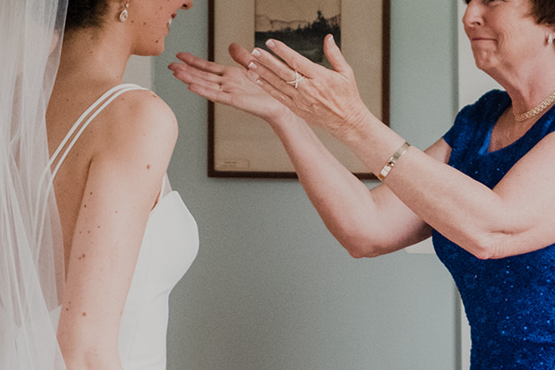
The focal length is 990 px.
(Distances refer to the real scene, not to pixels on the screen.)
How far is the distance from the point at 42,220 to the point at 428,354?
4.00 ft

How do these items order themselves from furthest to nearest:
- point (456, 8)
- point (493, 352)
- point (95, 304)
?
point (456, 8), point (493, 352), point (95, 304)

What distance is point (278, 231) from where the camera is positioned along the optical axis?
91.4 inches

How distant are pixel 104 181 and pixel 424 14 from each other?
3.92 feet

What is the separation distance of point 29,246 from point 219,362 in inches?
45.2

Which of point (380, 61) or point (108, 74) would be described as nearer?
point (108, 74)

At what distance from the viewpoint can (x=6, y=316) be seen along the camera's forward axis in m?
1.28

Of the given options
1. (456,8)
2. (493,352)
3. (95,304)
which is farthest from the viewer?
(456,8)

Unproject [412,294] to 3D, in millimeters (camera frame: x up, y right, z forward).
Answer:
(-252, 311, 2272)

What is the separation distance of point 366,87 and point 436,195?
34.5 inches

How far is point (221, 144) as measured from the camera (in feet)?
7.63

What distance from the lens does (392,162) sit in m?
1.42

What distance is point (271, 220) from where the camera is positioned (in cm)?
232

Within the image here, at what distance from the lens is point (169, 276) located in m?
1.44

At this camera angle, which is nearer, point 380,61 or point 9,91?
point 9,91

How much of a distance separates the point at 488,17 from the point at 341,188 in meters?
0.40

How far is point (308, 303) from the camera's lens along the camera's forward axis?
2.32 metres

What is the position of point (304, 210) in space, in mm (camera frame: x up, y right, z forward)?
(-61, 63, 2311)

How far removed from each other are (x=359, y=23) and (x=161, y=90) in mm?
492

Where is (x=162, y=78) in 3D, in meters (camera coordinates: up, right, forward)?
(0.25, -0.27, 2.36)

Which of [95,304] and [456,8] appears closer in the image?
[95,304]

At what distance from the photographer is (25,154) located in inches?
51.1

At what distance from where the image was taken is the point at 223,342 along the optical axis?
236 cm
